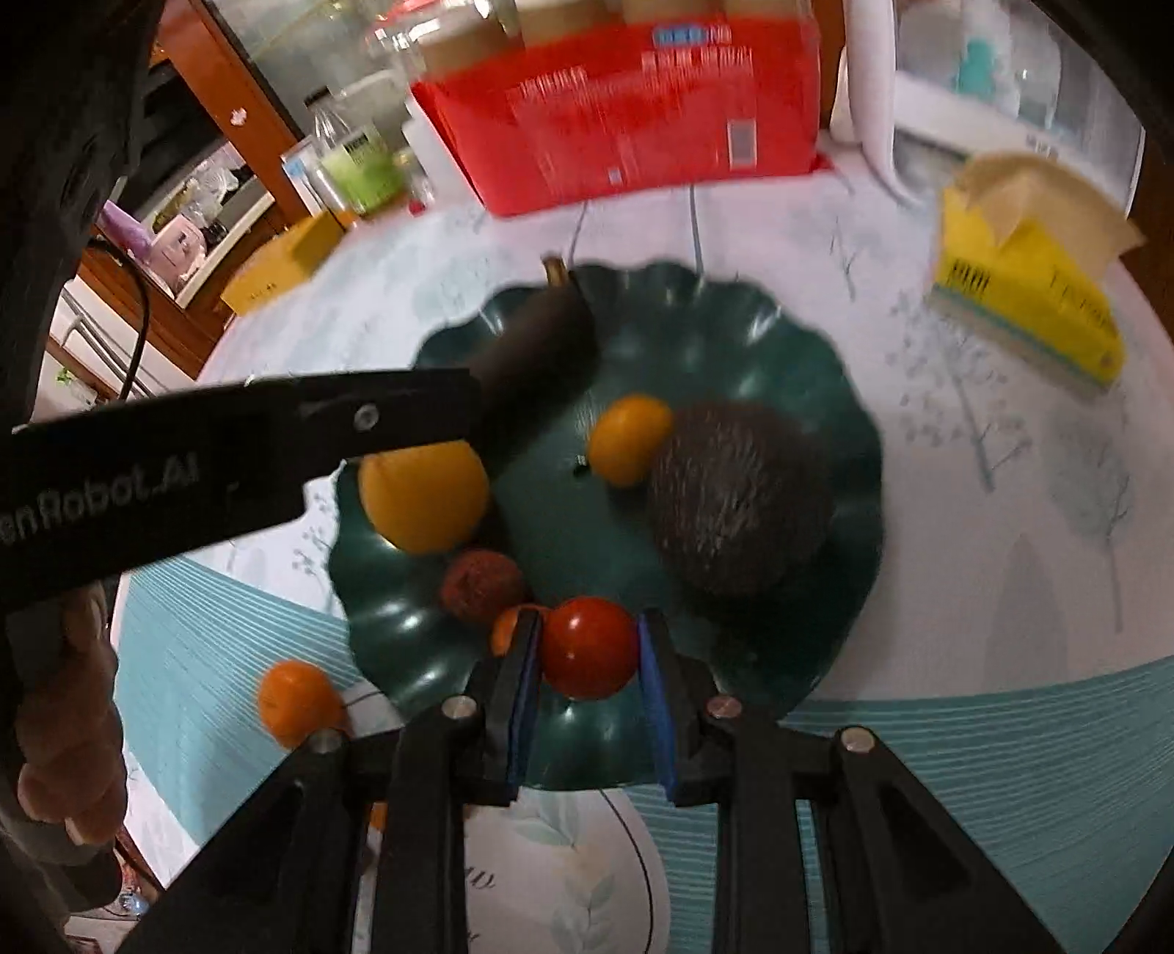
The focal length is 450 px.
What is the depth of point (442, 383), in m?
0.10
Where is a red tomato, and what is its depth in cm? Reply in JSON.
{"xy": [588, 646], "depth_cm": 11.3}
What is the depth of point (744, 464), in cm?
11.5
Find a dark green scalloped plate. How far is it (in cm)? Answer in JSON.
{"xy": [793, 353], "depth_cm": 16.7}
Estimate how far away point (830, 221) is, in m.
0.23
